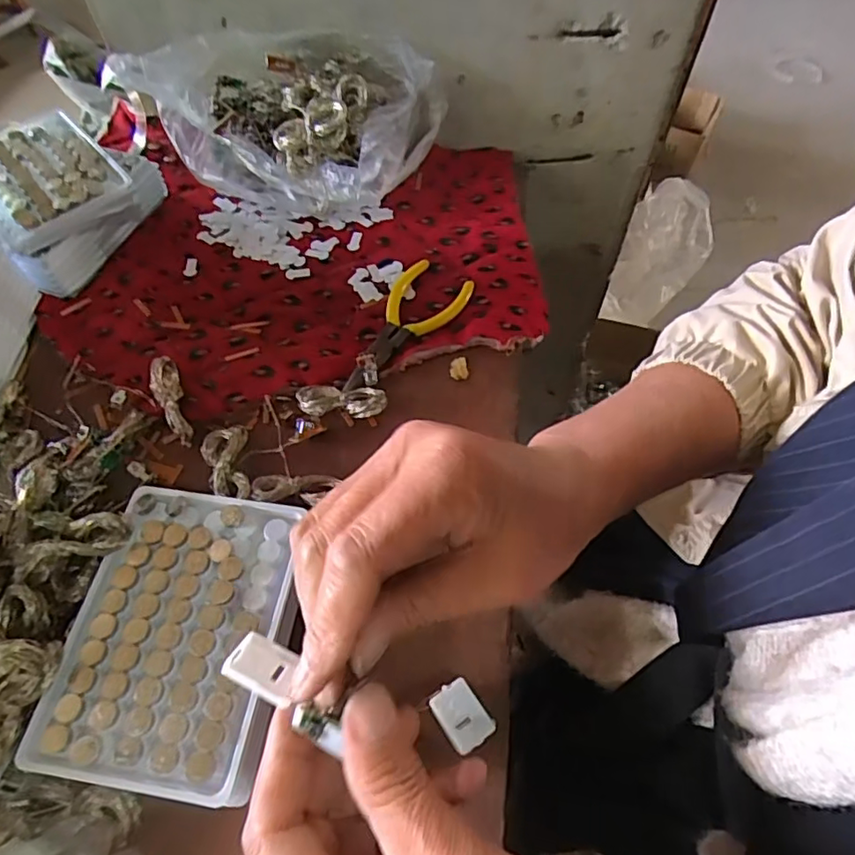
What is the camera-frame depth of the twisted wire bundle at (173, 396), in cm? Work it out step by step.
Opposite edges: (161, 356), (183, 445)
Actual span across the line of sight ≈ 5.5 cm
Span in the image = √((183 - 161)² + (445 - 356)²) = 92 px
Focal length ≈ 590 px
Depth = focal length × actual span / span in the image = 590 × 5.5 / 92 = 35.3 cm
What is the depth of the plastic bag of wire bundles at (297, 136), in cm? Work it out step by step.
Opposite edges: (111, 73), (436, 73)
Actual span across the line of sight ≈ 24.5 cm
Span in the image = 436 - 111 = 325 px
Depth = focal length × actual span / span in the image = 590 × 24.5 / 325 = 44.5 cm
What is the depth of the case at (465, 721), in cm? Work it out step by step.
Opposite edges: (440, 688), (482, 745)
Actual span across the line of sight ≈ 3.3 cm
Span in the image = √((482 - 440)² + (745 - 688)²) = 71 px
Depth = focal length × actual span / span in the image = 590 × 3.3 / 71 = 27.4 cm
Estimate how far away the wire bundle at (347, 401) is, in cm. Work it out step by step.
Opposite edges: (296, 400), (387, 403)
Actual span across the line of sight ≈ 5.5 cm
Span in the image = √((387 - 296)² + (403 - 400)²) = 91 px
Depth = focal length × actual span / span in the image = 590 × 5.5 / 91 = 35.7 cm
